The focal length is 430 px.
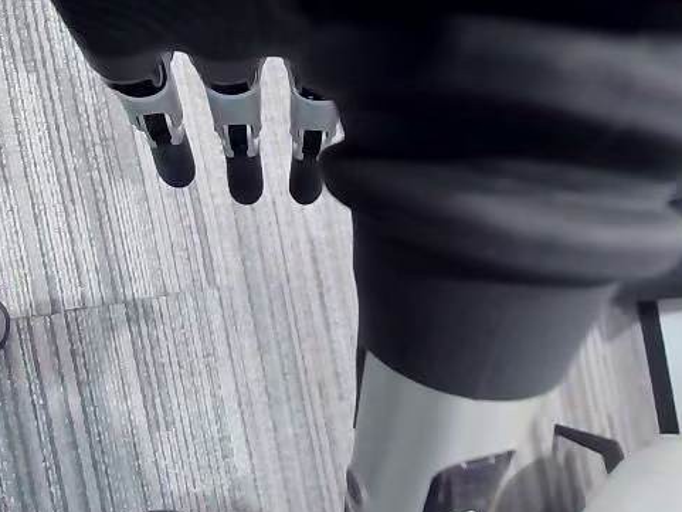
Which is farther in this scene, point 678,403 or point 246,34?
point 678,403

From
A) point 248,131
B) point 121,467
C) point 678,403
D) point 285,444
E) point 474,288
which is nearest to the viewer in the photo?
point 474,288

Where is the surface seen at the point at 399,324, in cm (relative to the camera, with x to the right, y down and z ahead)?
(1.0, 1.1, 7.1)

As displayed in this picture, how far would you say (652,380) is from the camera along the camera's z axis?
1.208 meters

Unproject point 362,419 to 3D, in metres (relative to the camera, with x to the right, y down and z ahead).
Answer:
(0.004, 0.032, 0.085)

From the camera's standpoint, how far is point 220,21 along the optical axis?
67mm

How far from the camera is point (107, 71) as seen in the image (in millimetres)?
90

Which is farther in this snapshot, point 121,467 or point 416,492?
point 121,467

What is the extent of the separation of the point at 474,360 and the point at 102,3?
0.080 meters

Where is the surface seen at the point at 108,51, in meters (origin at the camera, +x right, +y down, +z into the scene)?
(-0.044, -0.038, 0.079)

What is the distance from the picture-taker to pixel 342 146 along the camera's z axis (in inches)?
2.67

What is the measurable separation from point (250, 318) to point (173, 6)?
37.9 cm

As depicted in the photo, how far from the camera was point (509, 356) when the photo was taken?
66mm

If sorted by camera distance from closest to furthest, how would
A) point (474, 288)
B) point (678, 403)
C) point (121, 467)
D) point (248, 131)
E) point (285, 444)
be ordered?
point (474, 288) < point (248, 131) < point (121, 467) < point (285, 444) < point (678, 403)

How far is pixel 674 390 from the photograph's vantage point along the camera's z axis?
4.321 feet

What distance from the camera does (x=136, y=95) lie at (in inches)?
4.50

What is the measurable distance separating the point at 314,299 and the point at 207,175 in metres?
0.174

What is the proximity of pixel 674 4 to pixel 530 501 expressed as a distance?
84.2 centimetres

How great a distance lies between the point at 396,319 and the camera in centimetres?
7.1

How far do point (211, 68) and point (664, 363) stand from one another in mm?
1513

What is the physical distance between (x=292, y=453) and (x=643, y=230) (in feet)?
1.429

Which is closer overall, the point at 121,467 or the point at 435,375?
the point at 435,375

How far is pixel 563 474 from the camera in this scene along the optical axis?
2.596 ft
